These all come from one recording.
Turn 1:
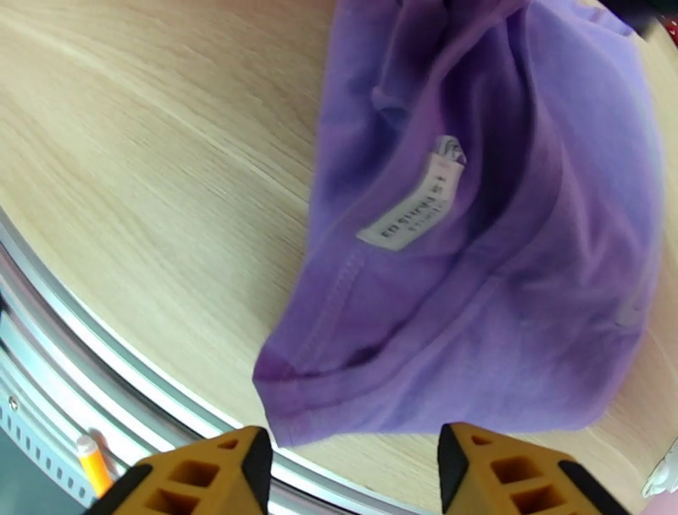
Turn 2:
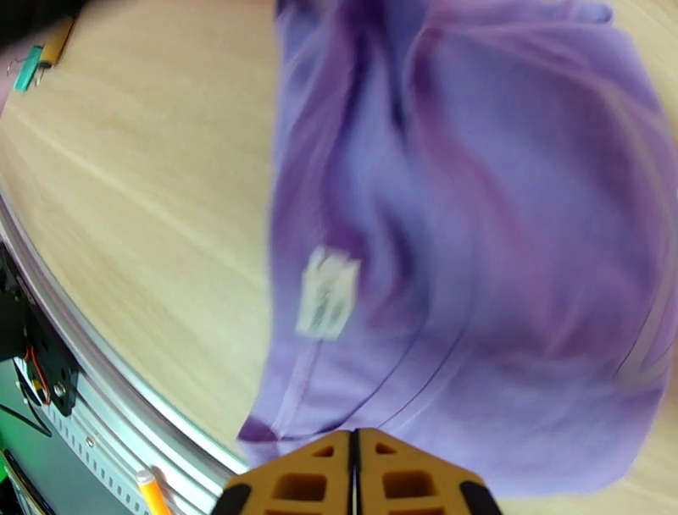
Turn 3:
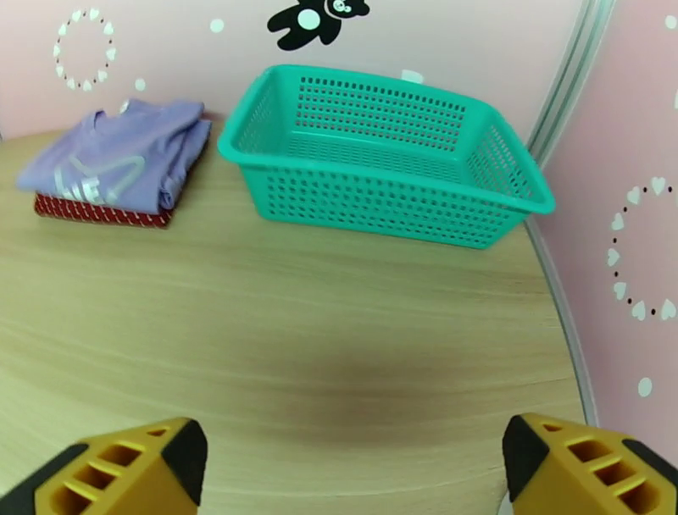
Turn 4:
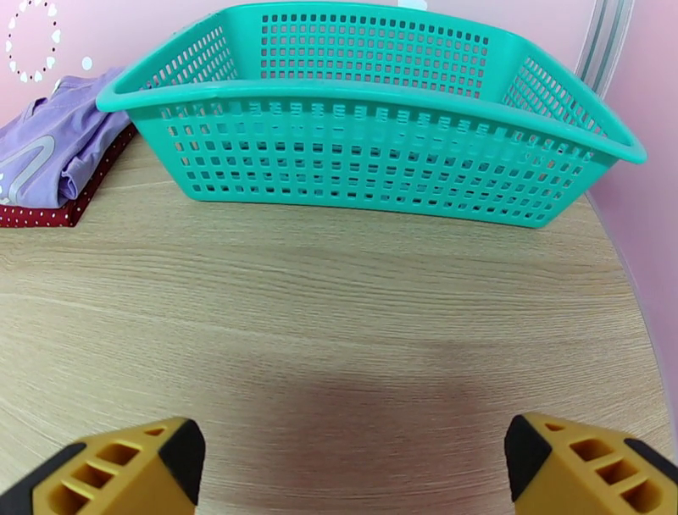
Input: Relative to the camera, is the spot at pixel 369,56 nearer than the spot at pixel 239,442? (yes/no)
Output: no
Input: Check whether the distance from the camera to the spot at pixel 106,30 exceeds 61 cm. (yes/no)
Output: no
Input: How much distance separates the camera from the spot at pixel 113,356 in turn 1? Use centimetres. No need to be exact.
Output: Its depth is about 14 cm.
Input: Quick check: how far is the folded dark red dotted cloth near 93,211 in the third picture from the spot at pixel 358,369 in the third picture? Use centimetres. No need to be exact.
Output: Looks like 34 cm.
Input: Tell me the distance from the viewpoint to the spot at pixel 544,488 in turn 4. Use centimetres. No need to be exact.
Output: The camera is 6 cm from the spot at pixel 544,488 in turn 4.
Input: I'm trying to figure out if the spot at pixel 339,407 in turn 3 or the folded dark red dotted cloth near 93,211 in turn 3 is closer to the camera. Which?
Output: The spot at pixel 339,407 in turn 3, it seems.
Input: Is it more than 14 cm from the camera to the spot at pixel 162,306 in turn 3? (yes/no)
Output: yes
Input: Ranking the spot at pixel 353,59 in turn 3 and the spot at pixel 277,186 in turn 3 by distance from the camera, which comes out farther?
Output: The farther one is the spot at pixel 353,59 in turn 3.
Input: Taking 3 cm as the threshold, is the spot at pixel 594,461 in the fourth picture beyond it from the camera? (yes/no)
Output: yes
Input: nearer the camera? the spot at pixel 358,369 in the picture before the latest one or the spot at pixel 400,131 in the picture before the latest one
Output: Going with the spot at pixel 358,369 in the picture before the latest one.
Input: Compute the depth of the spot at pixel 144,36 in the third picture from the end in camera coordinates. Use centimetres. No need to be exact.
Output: Somewhere near 17 cm.
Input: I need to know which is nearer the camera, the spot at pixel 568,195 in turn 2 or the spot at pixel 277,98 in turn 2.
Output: The spot at pixel 568,195 in turn 2 is nearer.
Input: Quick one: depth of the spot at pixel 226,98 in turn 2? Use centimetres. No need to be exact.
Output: The depth is 16 cm.
